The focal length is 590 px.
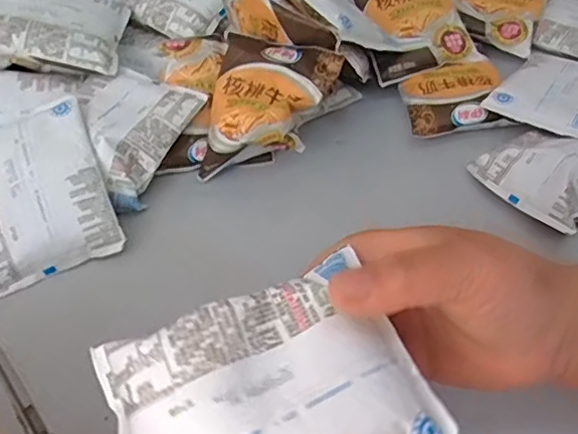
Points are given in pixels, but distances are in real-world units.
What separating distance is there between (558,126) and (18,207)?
1.297ft

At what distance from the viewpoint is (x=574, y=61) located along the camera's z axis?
50.1cm

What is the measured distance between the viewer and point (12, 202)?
425 mm

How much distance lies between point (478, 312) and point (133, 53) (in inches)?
16.13

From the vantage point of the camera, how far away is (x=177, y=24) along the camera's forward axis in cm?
52.9

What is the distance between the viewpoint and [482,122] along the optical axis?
1.531 ft

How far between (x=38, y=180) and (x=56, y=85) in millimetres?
100

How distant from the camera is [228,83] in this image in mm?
456

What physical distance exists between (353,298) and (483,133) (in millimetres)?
281

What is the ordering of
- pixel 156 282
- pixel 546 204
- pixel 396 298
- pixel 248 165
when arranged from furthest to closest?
pixel 248 165 > pixel 156 282 > pixel 546 204 > pixel 396 298

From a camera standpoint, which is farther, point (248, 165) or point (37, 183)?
point (248, 165)

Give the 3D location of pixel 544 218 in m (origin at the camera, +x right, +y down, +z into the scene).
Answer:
(0.175, 0.002, 0.392)

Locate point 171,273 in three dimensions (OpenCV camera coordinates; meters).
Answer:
(-0.082, 0.039, 0.439)

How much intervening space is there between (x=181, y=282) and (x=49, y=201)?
10.5 centimetres

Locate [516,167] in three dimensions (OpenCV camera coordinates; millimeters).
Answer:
(166, -36, 416)

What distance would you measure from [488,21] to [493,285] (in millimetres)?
391

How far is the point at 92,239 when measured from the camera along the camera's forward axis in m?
0.42

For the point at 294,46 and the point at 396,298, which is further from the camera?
the point at 294,46

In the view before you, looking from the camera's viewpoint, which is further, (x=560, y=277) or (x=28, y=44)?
(x=28, y=44)

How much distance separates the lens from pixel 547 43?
0.54 meters

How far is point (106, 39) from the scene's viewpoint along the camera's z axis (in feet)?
1.63

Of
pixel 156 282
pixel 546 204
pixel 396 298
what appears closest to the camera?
pixel 396 298

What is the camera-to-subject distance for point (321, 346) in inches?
9.81
